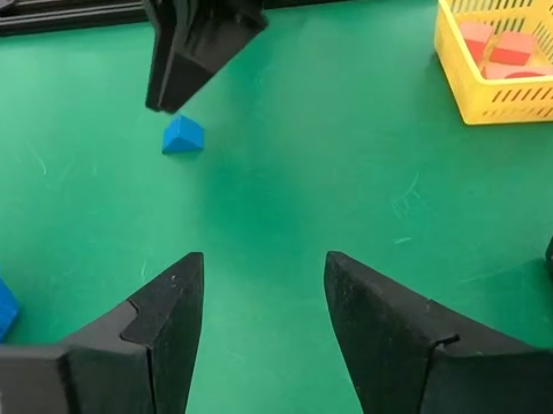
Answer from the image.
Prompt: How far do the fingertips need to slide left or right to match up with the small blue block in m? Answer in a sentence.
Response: The side offset from the fingertips to the small blue block works out to 0.053 m to the left.

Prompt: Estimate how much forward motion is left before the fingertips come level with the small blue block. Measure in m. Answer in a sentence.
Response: The along-axis distance from the fingertips to the small blue block works out to 0.251 m.

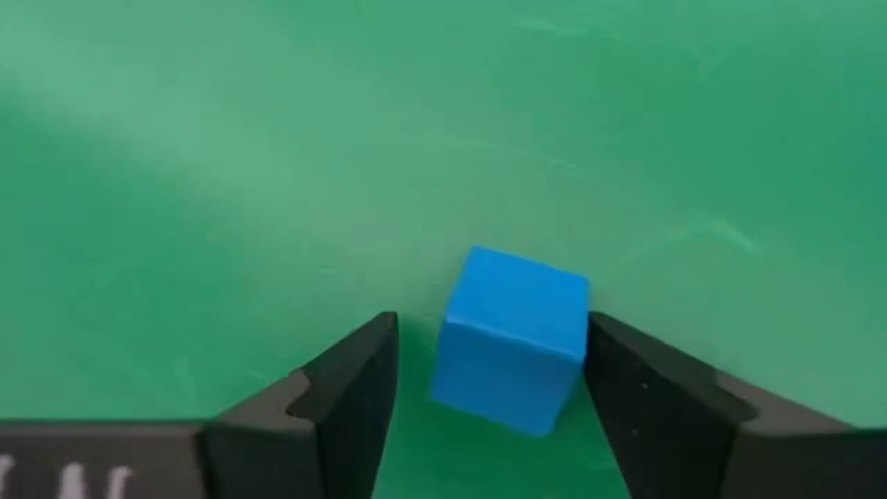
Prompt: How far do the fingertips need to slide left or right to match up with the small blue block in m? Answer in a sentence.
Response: The side offset from the fingertips to the small blue block works out to 0.004 m to the right.

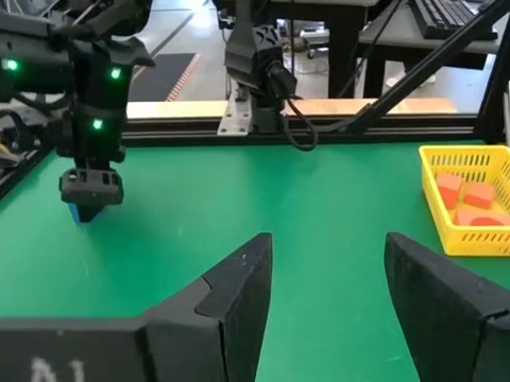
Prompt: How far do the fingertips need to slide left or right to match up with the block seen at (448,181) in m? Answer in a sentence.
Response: The side offset from the fingertips to the block seen at (448,181) works out to 0.178 m to the right.

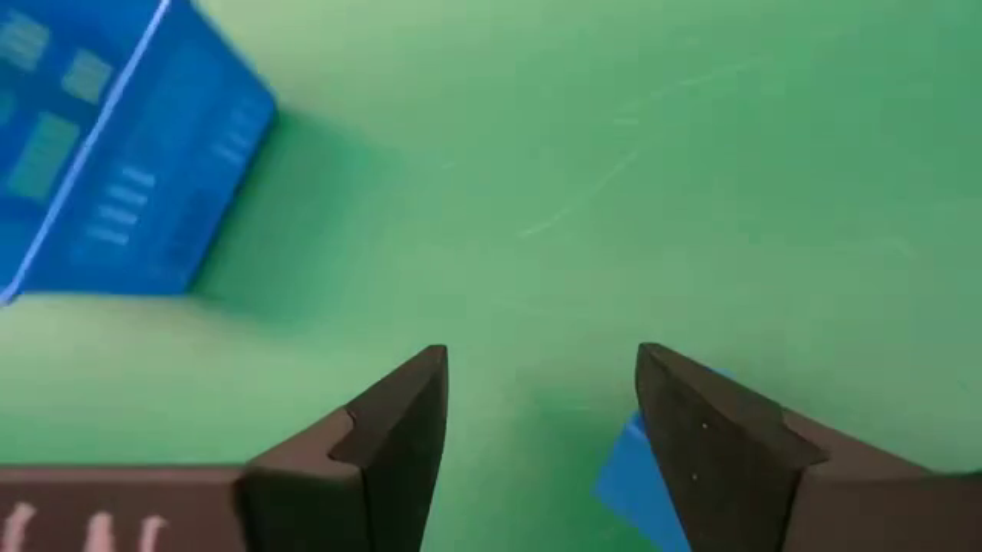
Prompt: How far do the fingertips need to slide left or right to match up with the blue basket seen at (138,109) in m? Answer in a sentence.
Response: The side offset from the fingertips to the blue basket seen at (138,109) works out to 0.117 m to the left.

